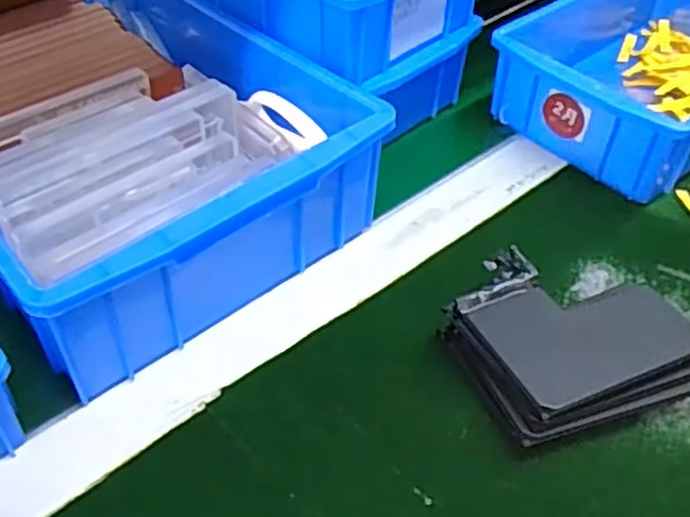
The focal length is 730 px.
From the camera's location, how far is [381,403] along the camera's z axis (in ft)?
1.14

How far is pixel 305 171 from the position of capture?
13.32 inches

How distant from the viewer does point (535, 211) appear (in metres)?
0.45

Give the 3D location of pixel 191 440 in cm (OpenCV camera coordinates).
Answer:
(-7.1, 8.3, 33.0)

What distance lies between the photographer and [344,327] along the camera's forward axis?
1.245 ft

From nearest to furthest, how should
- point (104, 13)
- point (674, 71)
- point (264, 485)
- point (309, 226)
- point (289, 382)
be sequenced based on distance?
point (264, 485) < point (289, 382) < point (309, 226) < point (104, 13) < point (674, 71)

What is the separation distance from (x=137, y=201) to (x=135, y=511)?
139 millimetres

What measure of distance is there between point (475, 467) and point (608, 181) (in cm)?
21.5

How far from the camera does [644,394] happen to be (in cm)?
33.4

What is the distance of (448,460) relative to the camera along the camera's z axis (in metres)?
0.33

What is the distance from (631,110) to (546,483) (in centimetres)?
21.3

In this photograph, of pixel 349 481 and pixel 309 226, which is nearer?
pixel 349 481

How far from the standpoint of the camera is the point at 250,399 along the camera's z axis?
1.132 feet

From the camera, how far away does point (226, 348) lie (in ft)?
1.20

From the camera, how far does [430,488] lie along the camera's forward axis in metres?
0.32

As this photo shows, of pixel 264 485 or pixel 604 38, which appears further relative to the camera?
pixel 604 38

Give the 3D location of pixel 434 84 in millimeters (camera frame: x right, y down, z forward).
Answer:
(58, -115, 490)

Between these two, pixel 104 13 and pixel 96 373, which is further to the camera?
pixel 104 13

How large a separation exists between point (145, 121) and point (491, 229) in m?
0.20

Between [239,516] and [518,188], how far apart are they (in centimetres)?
26.3

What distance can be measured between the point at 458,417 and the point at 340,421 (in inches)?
2.12

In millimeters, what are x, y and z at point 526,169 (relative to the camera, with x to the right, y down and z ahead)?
(112, -56, 473)

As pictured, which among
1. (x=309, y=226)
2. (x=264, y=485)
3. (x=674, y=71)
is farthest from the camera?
(x=674, y=71)
